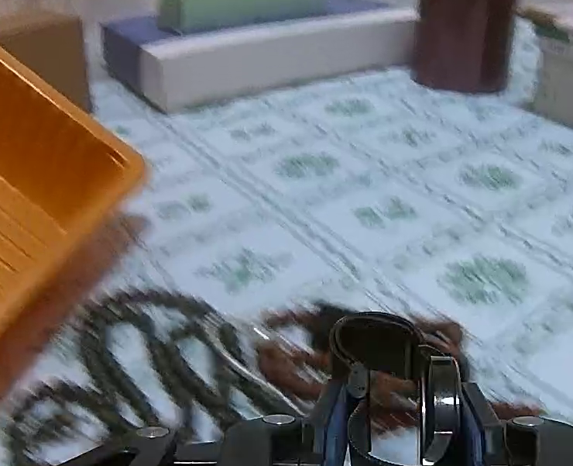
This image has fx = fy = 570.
Find the distance between the spot at [567, 257] and the camera. (Unit: cm)
Answer:
roughly 30.8 centimetres
Of the two, the spot at [547, 315] and the spot at [495, 202], which is closest to the camera?
Answer:
the spot at [547, 315]
Which is at a greater distance from the camera, the spot at [253, 105] or the spot at [79, 111]?
Answer:
the spot at [253, 105]
Please give distance of the spot at [567, 257] from the spot at [495, 202]. (Unit: cm)
Answer:
roughly 7.4 centimetres
Checking: how far is the spot at [179, 122] from my camera right now (cm)?
Answer:
roughly 51.7 centimetres
How far is the spot at [405, 247] from me, looking through this camera (cm)?
Answer:
roughly 32.6 centimetres
